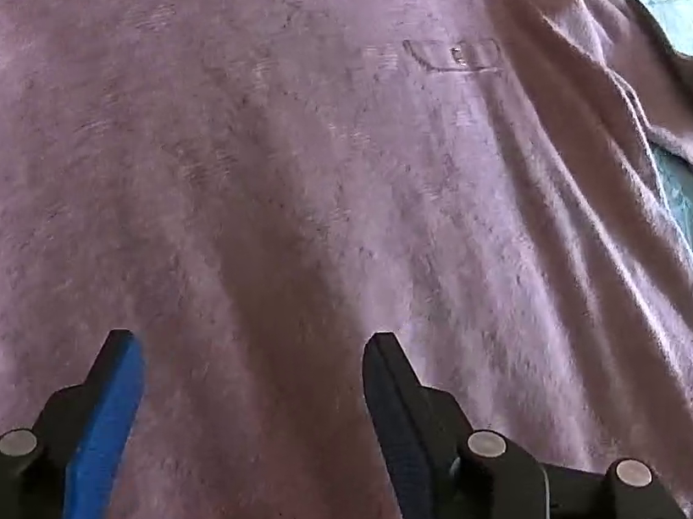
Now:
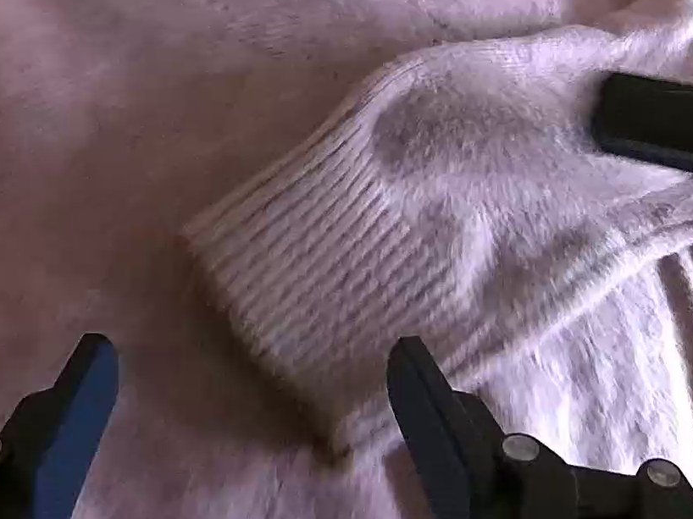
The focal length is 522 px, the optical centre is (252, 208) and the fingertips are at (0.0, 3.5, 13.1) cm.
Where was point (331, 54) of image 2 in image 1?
[199, 32]
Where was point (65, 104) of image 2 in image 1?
[6, 68]
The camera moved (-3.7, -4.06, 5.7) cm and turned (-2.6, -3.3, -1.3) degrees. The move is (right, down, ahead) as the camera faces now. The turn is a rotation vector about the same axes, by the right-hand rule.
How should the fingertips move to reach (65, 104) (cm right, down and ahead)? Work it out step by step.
In image 1: (6, 68)
Lens distortion: too large to triangulate
Estimated depth ≈ 15.0 cm
Right of the camera ≈ -5.7 cm
Down from the camera ≈ -3.2 cm
From the fingertips = (right, down, depth) - fingertips = (-5.7, -3.2, 15.0) - (0.0, 3.5, 13.1) = (-5.7, -6.7, 1.9) cm
Would closing now pinch that exact spot? no
